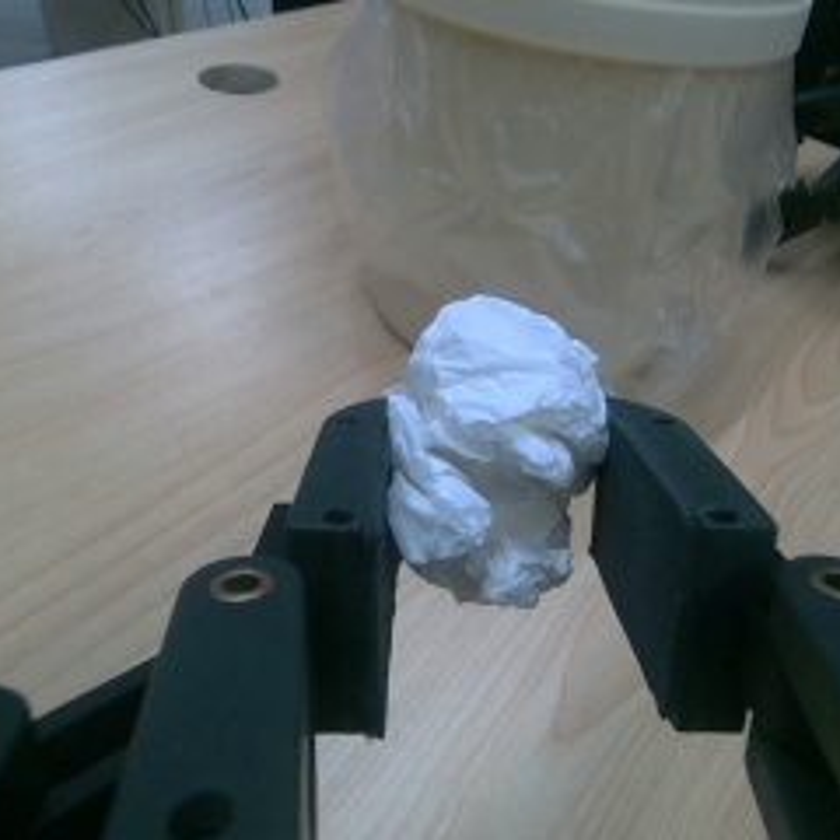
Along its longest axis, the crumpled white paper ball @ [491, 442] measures 0.040 m.
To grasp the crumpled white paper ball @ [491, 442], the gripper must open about 0.027 m.
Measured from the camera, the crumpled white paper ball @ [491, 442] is 0.093 m away.
